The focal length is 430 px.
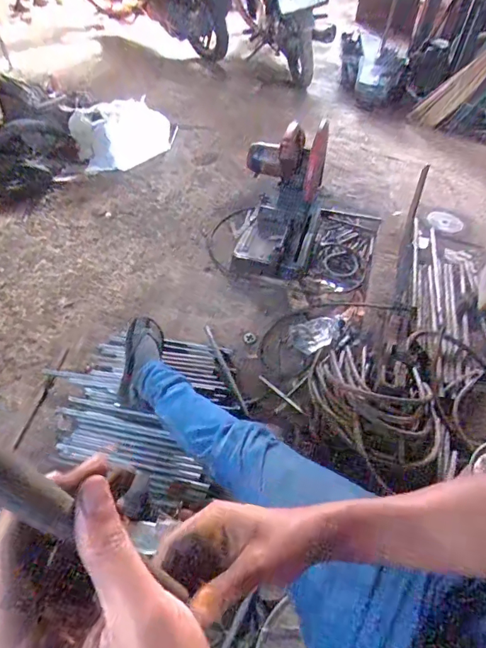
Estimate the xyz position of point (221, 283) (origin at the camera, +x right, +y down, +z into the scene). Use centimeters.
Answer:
(-7.3, -13.5, 142.3)

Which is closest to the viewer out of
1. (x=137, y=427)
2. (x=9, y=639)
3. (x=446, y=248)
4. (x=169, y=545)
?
(x=9, y=639)

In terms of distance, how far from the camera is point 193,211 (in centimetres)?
176.2

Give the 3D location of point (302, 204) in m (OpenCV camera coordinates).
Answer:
(0.223, -0.449, 1.587)

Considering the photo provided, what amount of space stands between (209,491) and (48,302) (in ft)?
2.659

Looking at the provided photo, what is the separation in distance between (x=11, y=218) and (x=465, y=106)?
7.600 feet

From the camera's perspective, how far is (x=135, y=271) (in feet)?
4.790

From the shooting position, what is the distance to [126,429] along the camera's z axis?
1.012 meters

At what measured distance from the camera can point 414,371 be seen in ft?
3.717

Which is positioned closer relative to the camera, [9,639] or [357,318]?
[9,639]

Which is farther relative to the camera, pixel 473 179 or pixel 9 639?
pixel 473 179

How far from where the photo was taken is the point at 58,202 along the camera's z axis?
1.730 meters

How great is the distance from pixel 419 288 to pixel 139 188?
1219 millimetres

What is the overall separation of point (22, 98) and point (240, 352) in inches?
70.35

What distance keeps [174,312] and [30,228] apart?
2.482 ft

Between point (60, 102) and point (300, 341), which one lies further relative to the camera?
point (60, 102)

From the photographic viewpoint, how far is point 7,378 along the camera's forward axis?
115.2cm

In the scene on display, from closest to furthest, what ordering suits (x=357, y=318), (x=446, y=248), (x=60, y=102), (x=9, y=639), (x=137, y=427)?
(x=9, y=639)
(x=137, y=427)
(x=357, y=318)
(x=446, y=248)
(x=60, y=102)

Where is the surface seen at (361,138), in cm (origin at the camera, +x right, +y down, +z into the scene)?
(60.8, -95.7, 217.0)

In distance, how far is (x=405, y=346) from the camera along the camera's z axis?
4.103 feet

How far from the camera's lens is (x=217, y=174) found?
1977 mm

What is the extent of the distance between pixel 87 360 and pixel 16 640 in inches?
42.89

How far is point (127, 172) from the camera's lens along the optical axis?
1.927 metres
